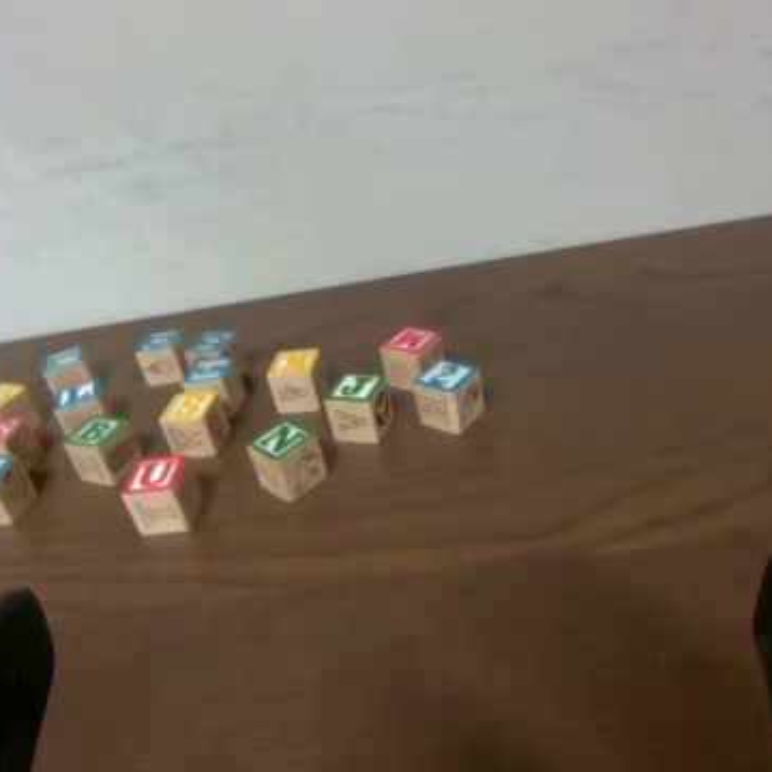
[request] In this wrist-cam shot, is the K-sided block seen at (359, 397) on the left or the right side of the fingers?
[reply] left
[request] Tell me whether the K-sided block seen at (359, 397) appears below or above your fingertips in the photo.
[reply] Above.
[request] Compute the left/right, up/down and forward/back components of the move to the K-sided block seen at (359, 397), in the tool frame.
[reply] Left 0.016 meters, down 0.104 meters, forward 0.291 meters.
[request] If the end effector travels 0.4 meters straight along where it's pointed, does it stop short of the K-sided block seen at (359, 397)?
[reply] No.
